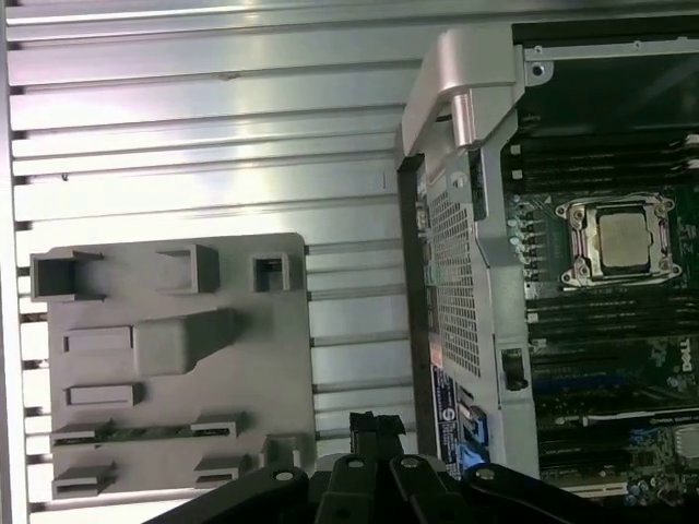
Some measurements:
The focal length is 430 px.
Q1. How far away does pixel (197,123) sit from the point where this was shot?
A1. 376 millimeters

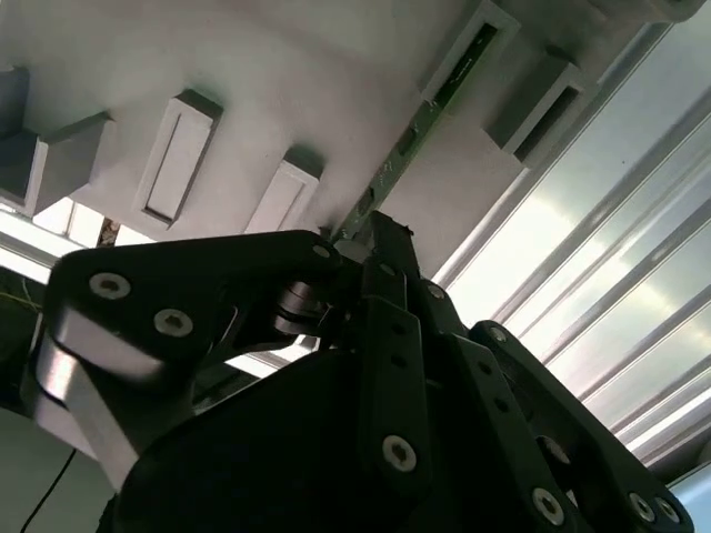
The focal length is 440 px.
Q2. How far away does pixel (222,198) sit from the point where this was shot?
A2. 199 millimeters

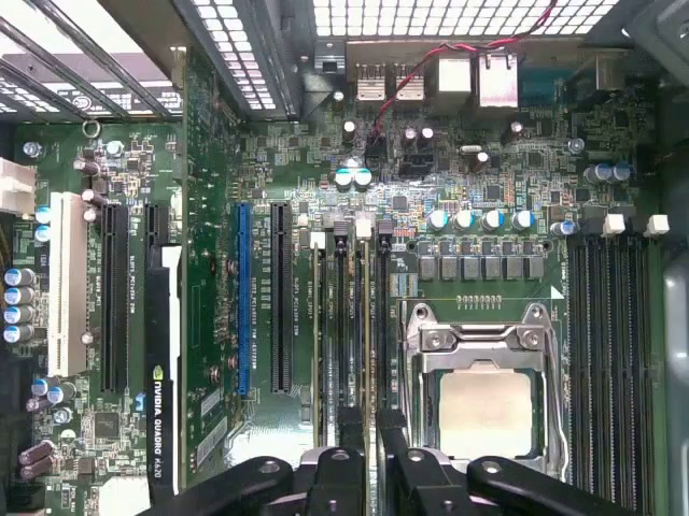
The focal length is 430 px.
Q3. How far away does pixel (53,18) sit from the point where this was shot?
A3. 129 millimeters

